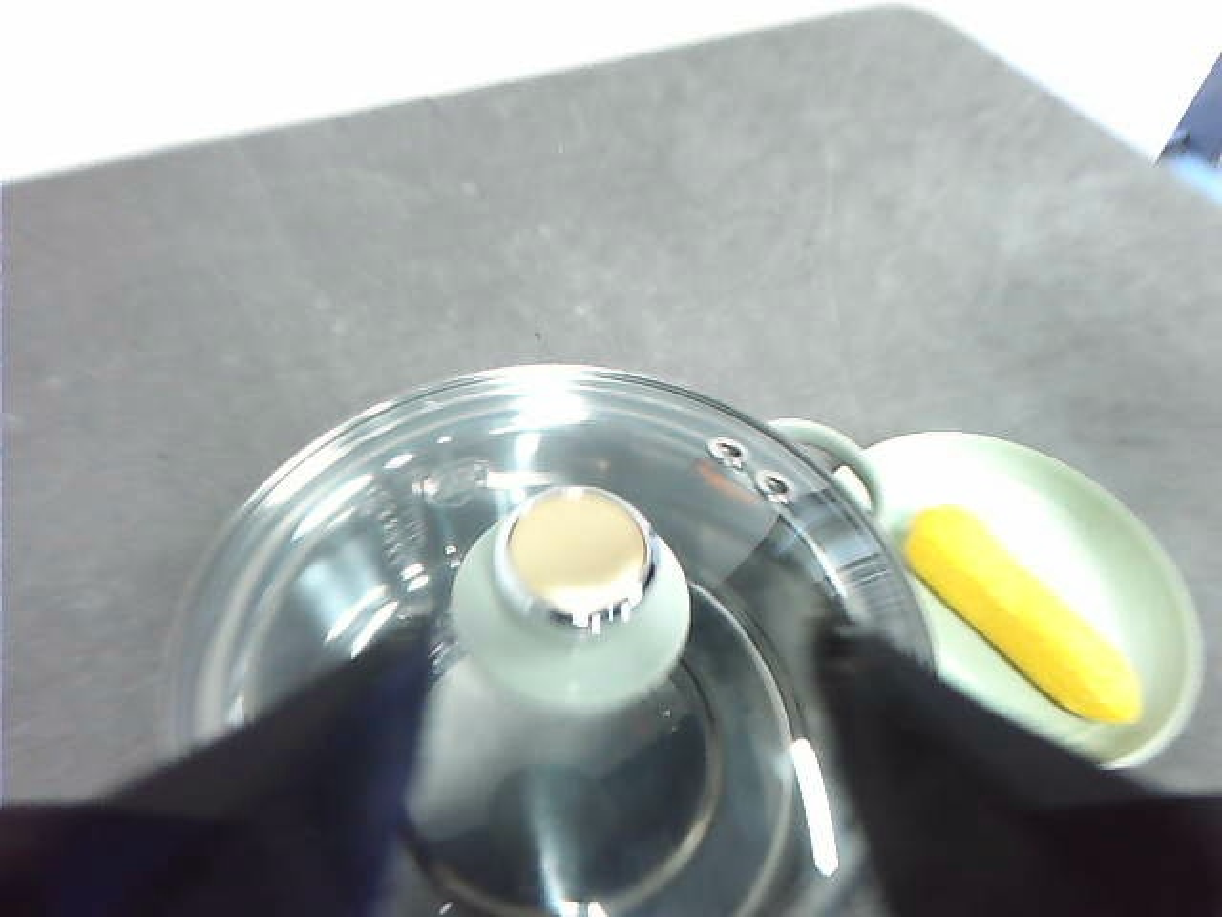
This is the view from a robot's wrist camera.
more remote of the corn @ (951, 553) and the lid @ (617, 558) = the corn
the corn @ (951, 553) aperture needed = 37 mm
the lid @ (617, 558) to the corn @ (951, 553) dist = 262 mm
